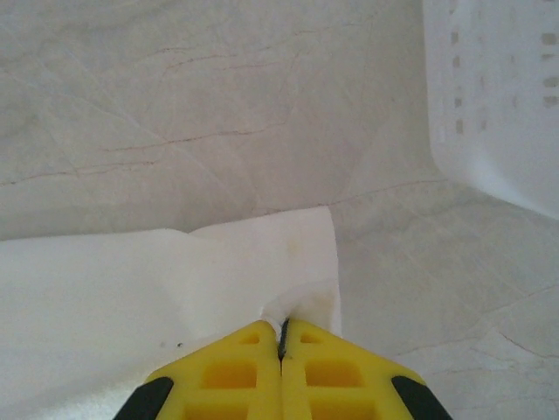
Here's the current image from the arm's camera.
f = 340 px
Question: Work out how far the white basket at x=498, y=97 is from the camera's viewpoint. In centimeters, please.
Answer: 9.2 cm

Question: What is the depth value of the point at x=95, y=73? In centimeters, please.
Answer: 13.1 cm

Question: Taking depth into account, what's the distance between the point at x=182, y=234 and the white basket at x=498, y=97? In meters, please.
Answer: 0.114 m

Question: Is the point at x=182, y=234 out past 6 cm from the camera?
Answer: yes

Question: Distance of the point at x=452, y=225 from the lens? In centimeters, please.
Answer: 15.8 cm

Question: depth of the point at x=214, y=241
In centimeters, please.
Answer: 13.6 cm

